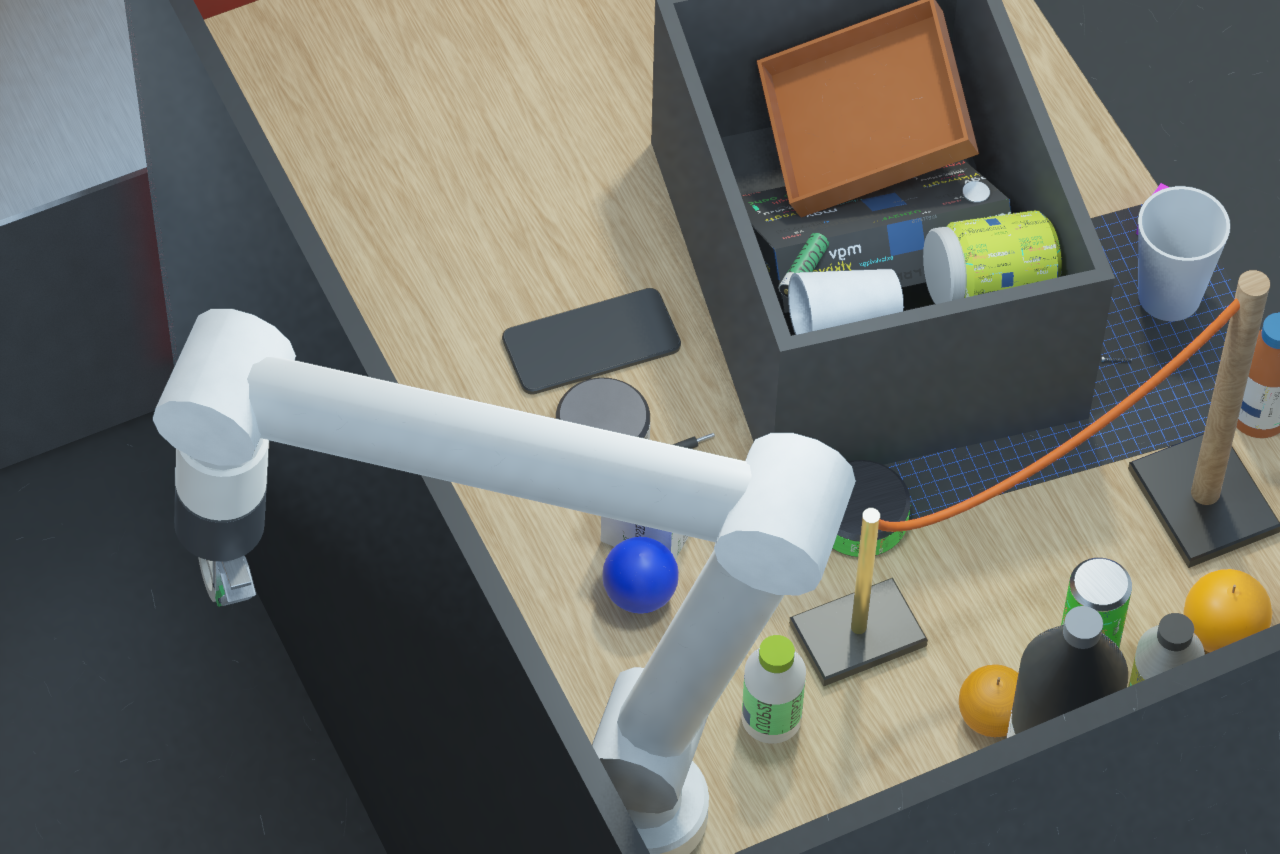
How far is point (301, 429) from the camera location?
3.261 meters

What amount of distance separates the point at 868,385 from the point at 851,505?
11.8 cm

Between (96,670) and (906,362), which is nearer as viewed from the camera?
(906,362)

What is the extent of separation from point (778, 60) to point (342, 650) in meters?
0.783

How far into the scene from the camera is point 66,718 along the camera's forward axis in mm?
4544

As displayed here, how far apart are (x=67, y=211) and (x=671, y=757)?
46.67 inches

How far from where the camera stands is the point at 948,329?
12.127 feet

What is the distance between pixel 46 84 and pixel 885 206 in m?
1.043

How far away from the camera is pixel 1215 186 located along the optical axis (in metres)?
4.948

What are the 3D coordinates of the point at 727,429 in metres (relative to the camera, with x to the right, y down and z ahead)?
(0.079, 0.002, 3.873)

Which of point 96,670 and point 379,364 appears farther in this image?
point 96,670

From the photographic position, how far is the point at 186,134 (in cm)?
402.9

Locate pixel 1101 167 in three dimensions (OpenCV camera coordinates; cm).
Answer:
(43.3, -24.4, 404.0)

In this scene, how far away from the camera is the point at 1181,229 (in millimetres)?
3927

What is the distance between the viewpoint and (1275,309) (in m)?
4.855

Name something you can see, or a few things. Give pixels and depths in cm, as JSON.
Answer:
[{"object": "coin", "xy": [976, 192], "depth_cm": 382.9}, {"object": "phone", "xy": [591, 341], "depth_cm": 391.4}]

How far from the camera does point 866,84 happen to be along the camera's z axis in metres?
3.885
